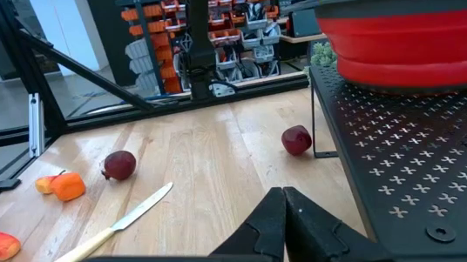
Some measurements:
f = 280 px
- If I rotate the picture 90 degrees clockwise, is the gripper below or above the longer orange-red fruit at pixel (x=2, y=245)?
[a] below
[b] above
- a
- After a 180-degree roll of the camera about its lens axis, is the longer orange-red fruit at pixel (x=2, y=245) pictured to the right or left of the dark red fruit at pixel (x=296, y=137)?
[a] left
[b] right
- b
